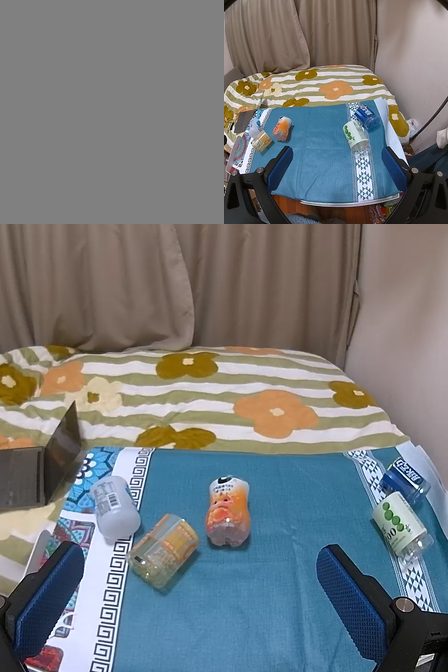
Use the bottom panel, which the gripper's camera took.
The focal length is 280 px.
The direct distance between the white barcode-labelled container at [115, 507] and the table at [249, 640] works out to 24 cm.
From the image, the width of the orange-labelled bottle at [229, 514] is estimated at 5 cm.
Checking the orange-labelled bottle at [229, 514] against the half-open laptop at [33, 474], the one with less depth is the orange-labelled bottle.
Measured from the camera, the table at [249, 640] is 28 cm away.
